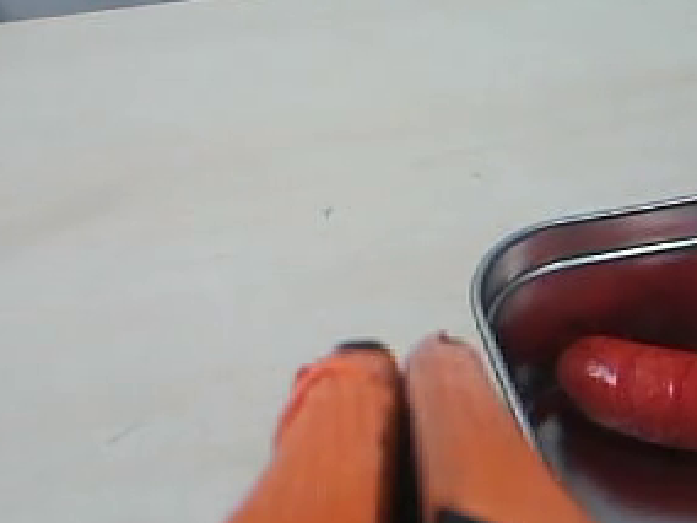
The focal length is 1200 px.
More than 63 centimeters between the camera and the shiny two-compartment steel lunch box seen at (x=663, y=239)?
no

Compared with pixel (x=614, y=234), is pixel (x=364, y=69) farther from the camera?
yes

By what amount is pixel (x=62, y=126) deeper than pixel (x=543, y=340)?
around 17.9 centimeters

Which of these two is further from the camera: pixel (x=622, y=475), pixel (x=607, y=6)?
pixel (x=607, y=6)

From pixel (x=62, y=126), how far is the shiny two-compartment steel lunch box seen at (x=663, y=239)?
around 29.9 centimeters

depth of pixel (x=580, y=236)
around 36.7 centimeters

